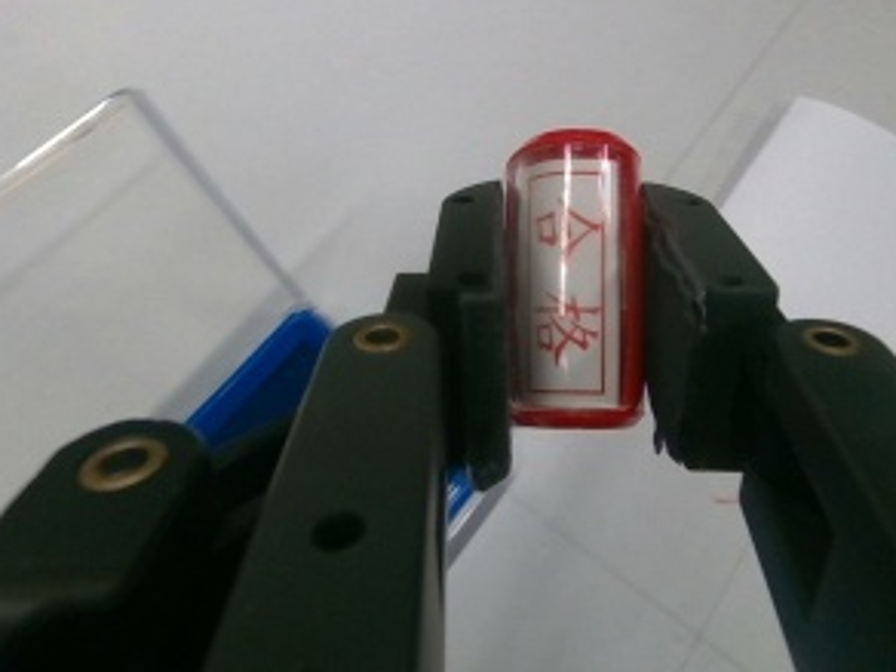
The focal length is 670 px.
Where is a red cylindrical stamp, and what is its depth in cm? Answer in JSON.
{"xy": [572, 173], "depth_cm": 10.4}
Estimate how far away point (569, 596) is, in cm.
20.0
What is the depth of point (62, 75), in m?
0.28
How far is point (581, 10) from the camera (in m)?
0.31
